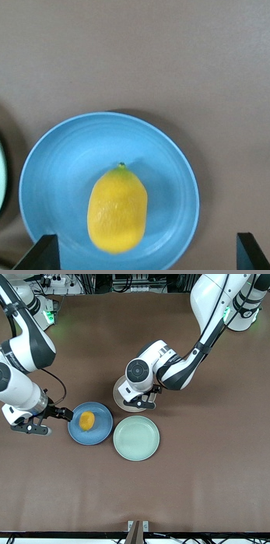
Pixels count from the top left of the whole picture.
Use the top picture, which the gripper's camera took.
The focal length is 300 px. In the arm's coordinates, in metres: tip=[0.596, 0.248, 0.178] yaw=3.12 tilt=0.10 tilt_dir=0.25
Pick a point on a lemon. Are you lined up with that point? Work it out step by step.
Lemon: at (117, 208)
Where the gripper would land: (171, 161)
Gap right in the picture ~ -0.047 m
Gap up in the picture ~ -0.034 m
Picture right, in the arm's axes = (cos(yaw), sin(yaw)) = (cos(3.12), sin(3.12)) = (-1.000, 0.022)
Picture up, in the arm's axes = (-sin(yaw), cos(yaw)) = (-0.022, -1.000)
Move = gap right * picture right + gap up * picture up = -0.047 * (-1.000, 0.022) + (-0.034) * (-0.022, -1.000) = (0.048, 0.033) m
Target = tip + move = (0.596, 0.248) + (0.048, 0.033) = (0.644, 0.281) m
Distance to move = sqrt(0.048**2 + 0.033**2) = 0.058 m
Lined up (within 0.02 m)? 0.058 >= 0.02, so no
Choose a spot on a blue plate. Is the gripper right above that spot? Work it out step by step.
Blue plate: at (57, 188)
Where the gripper would land: (171, 161)
Gap right in the picture ~ -0.129 m
Gap up in the picture ~ -0.033 m
Picture right, in the arm's axes = (cos(yaw), sin(yaw)) = (cos(3.12), sin(3.12)) = (-1.000, 0.022)
Picture up, in the arm's axes = (-sin(yaw), cos(yaw)) = (-0.022, -1.000)
Move = gap right * picture right + gap up * picture up = -0.129 * (-1.000, 0.022) + (-0.033) * (-0.022, -1.000) = (0.130, 0.030) m
Target = tip + move = (0.596, 0.248) + (0.130, 0.030) = (0.726, 0.278) m
Distance to move = sqrt(0.130**2 + 0.030**2) = 0.133 m
Lined up (within 0.02 m)? 0.133 >= 0.02, so no
